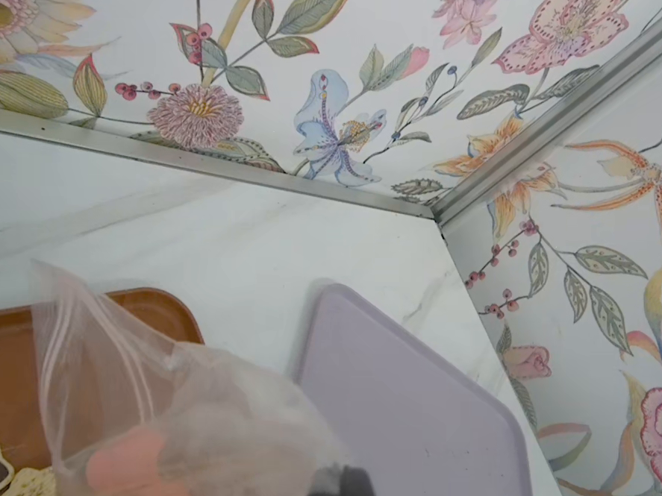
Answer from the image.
Operator: Is it more than 96 centimetres from the camera to the spot at pixel column 177, row 18?
Robot: nope
Operator: what depth is the spot at pixel column 642, row 421 at
Use centimetres. A rough figure will do. Write numbers in words.
Robot: sixty-three centimetres
Operator: Which is nearest the camera out of the spot at pixel column 363, row 233 and the spot at pixel column 44, row 230?
Robot: the spot at pixel column 44, row 230
Operator: How far into the scene is the spot at pixel column 535, row 50, counting from the camera (centimetres)? A rough figure will do. Write numbers in words.
Robot: fifty-eight centimetres
